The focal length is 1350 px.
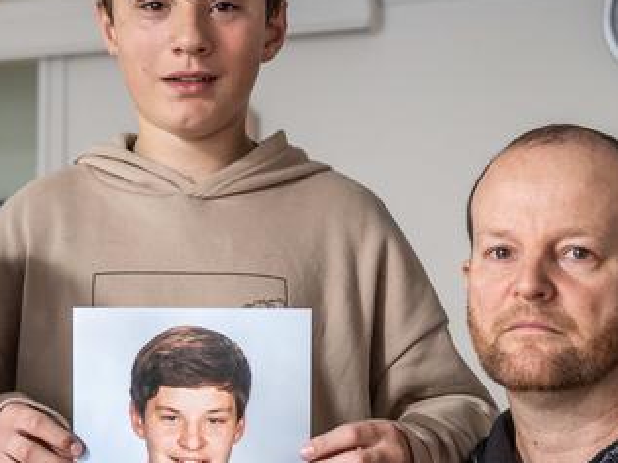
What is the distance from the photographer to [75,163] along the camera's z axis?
5.13 feet

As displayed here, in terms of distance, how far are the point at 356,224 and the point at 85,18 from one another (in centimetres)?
287

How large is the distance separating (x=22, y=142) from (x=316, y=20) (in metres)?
1.74

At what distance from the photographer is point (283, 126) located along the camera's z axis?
164 inches

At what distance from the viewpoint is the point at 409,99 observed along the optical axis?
4089mm

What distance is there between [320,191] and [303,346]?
0.93ft

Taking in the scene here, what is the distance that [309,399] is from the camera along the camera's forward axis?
1.31 m

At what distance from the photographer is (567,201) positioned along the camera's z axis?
1358mm

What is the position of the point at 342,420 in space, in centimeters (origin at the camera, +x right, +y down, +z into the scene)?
(4, 21, 147)

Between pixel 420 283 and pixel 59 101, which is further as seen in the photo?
pixel 59 101

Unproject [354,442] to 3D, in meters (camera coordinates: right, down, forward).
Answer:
(0.04, 0.20, 1.31)

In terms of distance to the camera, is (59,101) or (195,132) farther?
(59,101)

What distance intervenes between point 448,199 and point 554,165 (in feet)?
8.81

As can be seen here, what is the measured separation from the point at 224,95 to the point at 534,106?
2.66 meters

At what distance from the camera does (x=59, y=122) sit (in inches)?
170

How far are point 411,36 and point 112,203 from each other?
2.70 meters

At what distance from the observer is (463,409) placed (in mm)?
1478

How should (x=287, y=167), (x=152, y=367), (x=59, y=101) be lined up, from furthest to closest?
(x=59, y=101)
(x=287, y=167)
(x=152, y=367)

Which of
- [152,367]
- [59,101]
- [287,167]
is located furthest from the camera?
[59,101]

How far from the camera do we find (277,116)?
414 cm

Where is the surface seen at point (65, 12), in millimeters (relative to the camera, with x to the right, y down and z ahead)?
(-764, -688, 4258)

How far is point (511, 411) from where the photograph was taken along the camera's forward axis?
57.8 inches
